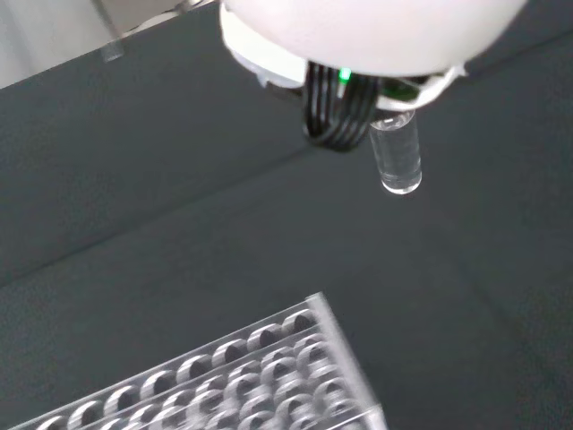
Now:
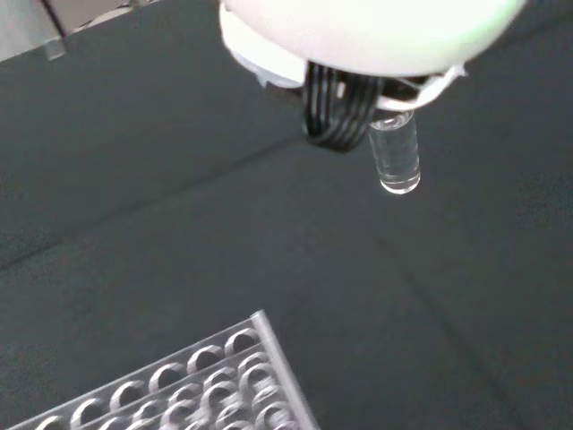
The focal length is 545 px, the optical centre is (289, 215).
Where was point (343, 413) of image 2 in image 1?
[401, 390]
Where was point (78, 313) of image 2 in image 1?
[143, 295]
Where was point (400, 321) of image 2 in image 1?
[456, 303]
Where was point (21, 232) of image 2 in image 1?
[87, 220]
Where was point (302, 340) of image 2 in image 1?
[358, 321]
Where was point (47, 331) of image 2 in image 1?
[115, 310]
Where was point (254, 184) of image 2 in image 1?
[307, 172]
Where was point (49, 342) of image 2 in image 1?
[117, 321]
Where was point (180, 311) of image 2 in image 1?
[239, 292]
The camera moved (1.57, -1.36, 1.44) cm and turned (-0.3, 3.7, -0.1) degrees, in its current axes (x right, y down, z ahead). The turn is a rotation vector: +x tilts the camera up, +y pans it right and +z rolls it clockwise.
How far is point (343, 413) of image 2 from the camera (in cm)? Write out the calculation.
Match in image 1: (401, 390)
Lens distortion: small
Without the rotation = (401, 390) rotated by (0.3, -3.7, 0.1) degrees = (364, 385)
Disparity in y = 385 - 413 = -28 px
Pixels from centre = 385 - 215 = 170 px
Depth = (focal length × move down - pixels from centre × move ahead) / disparity = (545 × (-1.36) - 170 × 1.44) / (-28) = (-741.2 - 244.8) / (-28) = -986 / (-28) = 35.2 cm
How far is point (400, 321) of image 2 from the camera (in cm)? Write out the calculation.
Match in image 1: (456, 303)
Lens distortion: small
Without the rotation = (456, 303) rotated by (0.3, -3.7, 0.1) degrees = (418, 299)
Disparity in y = 299 - 321 = -22 px
Pixels from centre = 299 - 215 = 84 px
Depth = (focal length × move down - pixels from centre × move ahead) / disparity = (545 × (-1.36) - 84 × 1.44) / (-22) = (-741.2 - 120.96) / (-22) = -862.16 / (-22) = 39.2 cm
